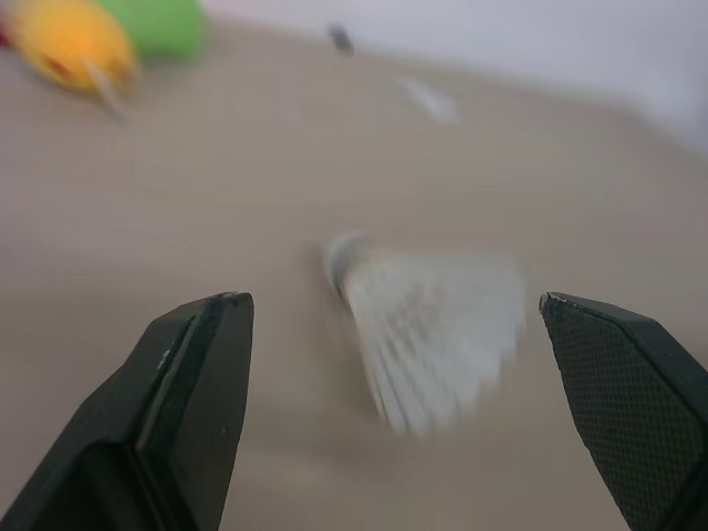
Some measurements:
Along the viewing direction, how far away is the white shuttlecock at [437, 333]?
around 17.4 cm

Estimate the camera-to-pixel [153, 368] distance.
around 6.4 cm

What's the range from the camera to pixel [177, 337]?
around 7.0 cm

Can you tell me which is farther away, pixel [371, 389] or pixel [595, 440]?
pixel [371, 389]

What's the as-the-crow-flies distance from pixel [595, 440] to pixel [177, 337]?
around 7.8 cm

